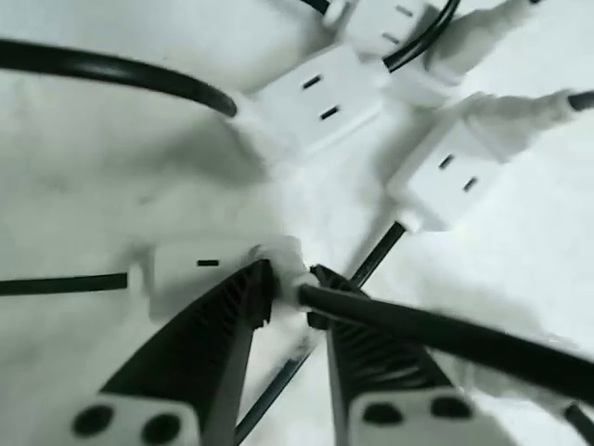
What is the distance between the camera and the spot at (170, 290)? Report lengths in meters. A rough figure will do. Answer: Roughly 0.15 m from the viewpoint.
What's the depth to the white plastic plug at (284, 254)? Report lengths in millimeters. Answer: The depth is 147 mm.
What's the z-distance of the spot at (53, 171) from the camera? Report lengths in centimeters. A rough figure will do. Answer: Roughly 15 cm.
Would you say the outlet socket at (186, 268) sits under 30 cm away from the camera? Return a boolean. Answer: True
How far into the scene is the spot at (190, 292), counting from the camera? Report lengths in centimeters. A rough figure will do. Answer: It's about 15 cm away.
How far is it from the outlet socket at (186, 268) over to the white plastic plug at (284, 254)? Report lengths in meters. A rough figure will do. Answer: Around 0.04 m, point to point.
